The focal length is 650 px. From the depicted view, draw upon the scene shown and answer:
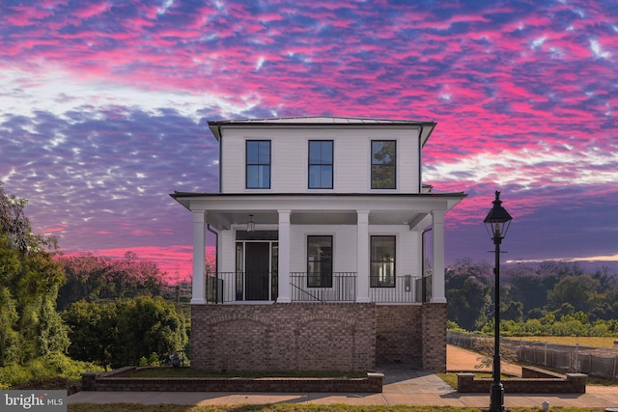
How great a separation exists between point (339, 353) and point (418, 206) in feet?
19.0

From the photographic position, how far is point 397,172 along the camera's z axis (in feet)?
82.6

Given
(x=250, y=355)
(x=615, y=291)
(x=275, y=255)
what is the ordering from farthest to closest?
(x=615, y=291) > (x=275, y=255) > (x=250, y=355)

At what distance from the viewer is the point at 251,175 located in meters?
25.2

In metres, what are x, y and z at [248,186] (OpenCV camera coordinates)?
(-2.33, -0.75, 25.14)

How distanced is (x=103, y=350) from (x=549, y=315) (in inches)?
1520

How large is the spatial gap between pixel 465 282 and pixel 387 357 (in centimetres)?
5460

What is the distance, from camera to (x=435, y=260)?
897 inches

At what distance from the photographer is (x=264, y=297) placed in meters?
26.4

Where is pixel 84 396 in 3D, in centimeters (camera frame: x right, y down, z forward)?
(-598, 507, 1734)

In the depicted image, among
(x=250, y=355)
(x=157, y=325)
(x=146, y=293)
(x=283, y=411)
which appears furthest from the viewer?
(x=146, y=293)

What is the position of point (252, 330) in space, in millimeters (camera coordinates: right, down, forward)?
(-1936, 4269, 22312)

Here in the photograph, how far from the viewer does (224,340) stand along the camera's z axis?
22344mm

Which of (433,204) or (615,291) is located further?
(615,291)

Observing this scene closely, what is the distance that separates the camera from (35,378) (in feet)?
69.9

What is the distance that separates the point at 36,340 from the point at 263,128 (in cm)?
1115

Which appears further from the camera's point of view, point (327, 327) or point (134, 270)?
point (134, 270)

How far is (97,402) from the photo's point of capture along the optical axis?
53.5 ft

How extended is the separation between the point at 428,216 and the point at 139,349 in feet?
53.2

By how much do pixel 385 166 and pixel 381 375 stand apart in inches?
382

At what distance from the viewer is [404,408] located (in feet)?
51.8

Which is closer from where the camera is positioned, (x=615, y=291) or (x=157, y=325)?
(x=157, y=325)

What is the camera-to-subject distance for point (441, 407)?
52.4 feet
